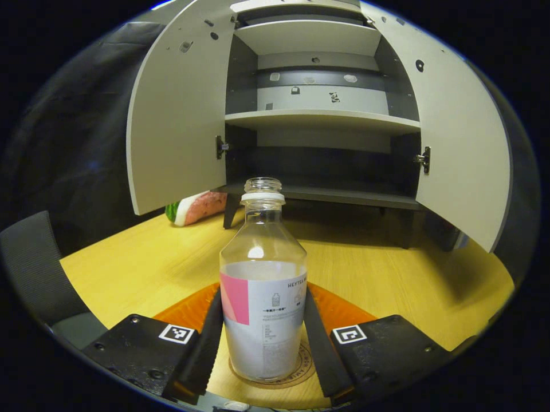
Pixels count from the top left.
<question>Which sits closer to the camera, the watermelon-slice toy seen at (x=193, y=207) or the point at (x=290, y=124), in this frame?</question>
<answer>The point at (x=290, y=124) is in front.</answer>
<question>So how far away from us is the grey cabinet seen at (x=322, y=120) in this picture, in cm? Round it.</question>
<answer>Roughly 35 cm.</answer>
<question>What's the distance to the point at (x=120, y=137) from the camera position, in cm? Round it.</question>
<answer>45 cm.</answer>
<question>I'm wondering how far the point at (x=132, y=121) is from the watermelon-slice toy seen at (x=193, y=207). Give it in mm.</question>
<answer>Approximately 356 mm.</answer>
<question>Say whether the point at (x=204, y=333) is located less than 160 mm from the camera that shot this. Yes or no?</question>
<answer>Yes.</answer>
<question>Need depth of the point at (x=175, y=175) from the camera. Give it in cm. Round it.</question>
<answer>Close to 26 cm.</answer>
